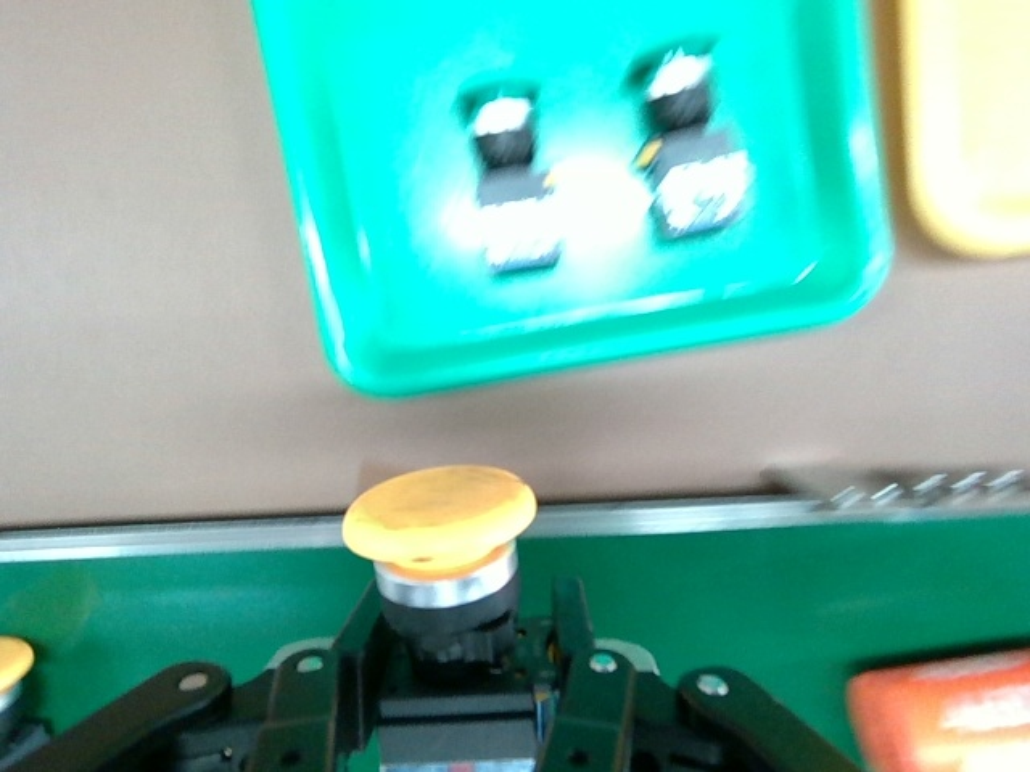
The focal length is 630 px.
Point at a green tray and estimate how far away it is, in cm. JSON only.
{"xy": [370, 79], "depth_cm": 29.1}
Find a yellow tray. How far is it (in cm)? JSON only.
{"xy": [963, 47], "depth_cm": 27.8}
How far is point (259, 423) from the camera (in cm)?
31.6
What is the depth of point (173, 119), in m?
0.298
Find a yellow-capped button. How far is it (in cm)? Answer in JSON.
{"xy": [438, 521], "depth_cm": 12.4}
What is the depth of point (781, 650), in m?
0.245
